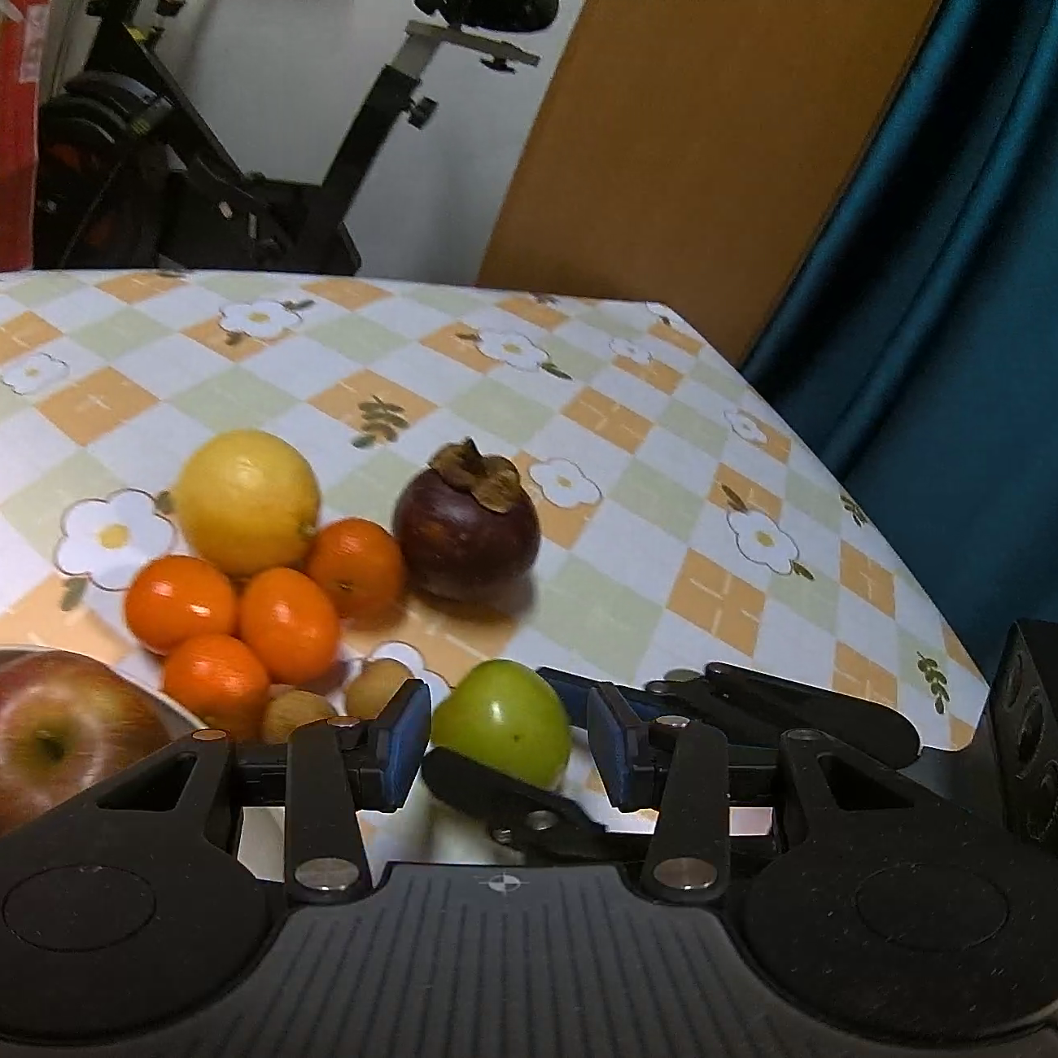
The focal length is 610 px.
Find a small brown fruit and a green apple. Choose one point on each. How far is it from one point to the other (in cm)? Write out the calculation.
Small brown fruit: pixel (303, 703), depth ≈ 18.3 cm
Green apple: pixel (501, 718), depth ≈ 18.0 cm
Gap in the image plane ≈ 6.3 cm
Depth gap = 18.3 - 18.0 = 0.3 cm
Total distance = sqrt(gap in the image plane^2 + depth gap^2) = sqrt(6.3^2 + 0.3^2) = 6.3 cm
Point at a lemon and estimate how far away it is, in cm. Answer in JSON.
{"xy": [243, 494], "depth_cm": 19.9}
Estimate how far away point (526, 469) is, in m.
0.339
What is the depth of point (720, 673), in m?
0.206
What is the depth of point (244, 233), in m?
0.818
